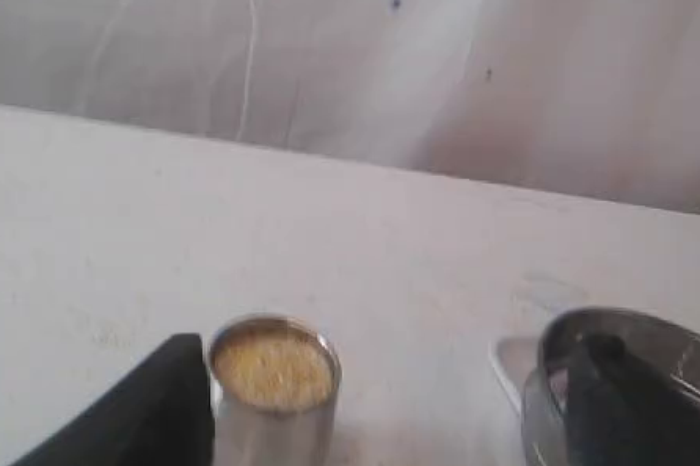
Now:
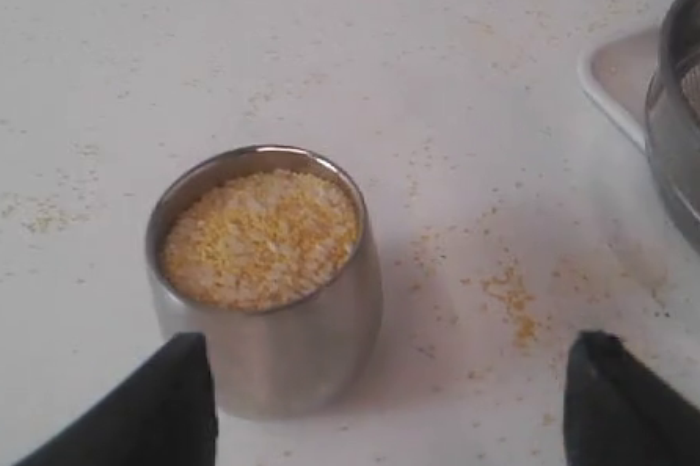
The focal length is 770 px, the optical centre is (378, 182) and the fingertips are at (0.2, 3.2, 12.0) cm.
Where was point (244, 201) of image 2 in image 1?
[267, 349]
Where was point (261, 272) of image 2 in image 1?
[271, 392]
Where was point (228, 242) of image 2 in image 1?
[255, 369]
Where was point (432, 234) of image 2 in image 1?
[365, 427]
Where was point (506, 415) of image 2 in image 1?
out of view
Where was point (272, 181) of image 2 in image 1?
[286, 343]
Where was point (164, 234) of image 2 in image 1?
[216, 353]
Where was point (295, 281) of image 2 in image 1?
[290, 402]
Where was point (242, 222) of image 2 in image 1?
[265, 360]
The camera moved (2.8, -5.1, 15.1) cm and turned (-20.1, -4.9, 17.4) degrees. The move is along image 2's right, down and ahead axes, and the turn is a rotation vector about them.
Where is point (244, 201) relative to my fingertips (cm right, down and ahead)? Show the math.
Match in image 1: (267, 349)
Lens distortion: small
With the camera's turn undone = (267, 349) rotated by (20.1, 4.9, -17.4) degrees = (348, 94)
Parallax in y = 94 - 201 = -107 px
Pixels from centre = 94 - 182 = -88 px
Depth = (focal length * move down - pixels from centre * move ahead) / parallax = (770 * (-5.1) - (-88) * 15.1) / (-107) = (-3927 - (-1328.8)) / (-107) = -2598.2 / (-107) = 24.3 cm
Right of the camera = (x - centre x) * depth / focal length = (244 - 378) * 24.3 / 770 = -4.2 cm
Down from the camera = (y - centre y) * depth / focal length = (201 - 182) * 24.3 / 770 = 0.6 cm
From the fingertips = (right, down, depth) - fingertips = (-4.2, 0.6, 24.3) - (0.2, 3.2, 12.0) = (-4.4, -2.6, 12.3) cm
Would the fingertips close on that exact spot? no
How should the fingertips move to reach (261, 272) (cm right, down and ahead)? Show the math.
Match in image 1: (271, 392)
Lens distortion: small
With the camera's turn undone = (271, 392) rotated by (20.1, 4.9, -17.4) degrees = (365, 132)
Parallax in y = 132 - 272 = -140 px
Pixels from centre = 132 - 182 = -50 px
Depth = (focal length * move down - pixels from centre * move ahead) / parallax = (770 * (-5.1) - (-50) * 15.1) / (-140) = (-3927 - (-755)) / (-140) = -3172 / (-140) = 22.7 cm
Right of the camera = (x - centre x) * depth / focal length = (261 - 378) * 22.7 / 770 = -3.4 cm
Down from the camera = (y - centre y) * depth / focal length = (272 - 182) * 22.7 / 770 = 2.7 cm
From the fingertips = (right, down, depth) - fingertips = (-3.4, 2.7, 22.7) - (0.2, 3.2, 12.0) = (-3.6, -0.5, 10.7) cm
Would the fingertips close on that exact spot? no
